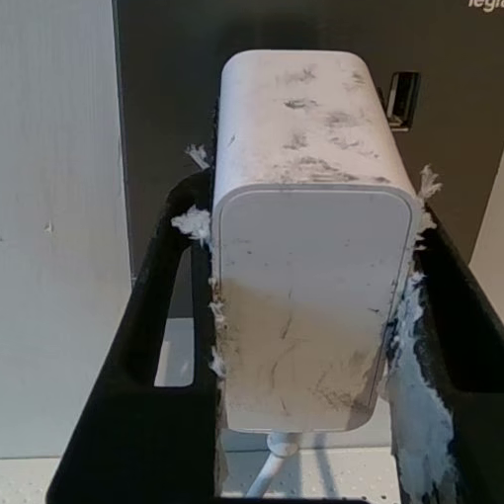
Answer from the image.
**For a two-finger grasp, how wide is the small white cube-shaped adapter?**
I'd say 0.029 m.

**How long is the small white cube-shaped adapter in actual size?**
That's around 0.069 m.

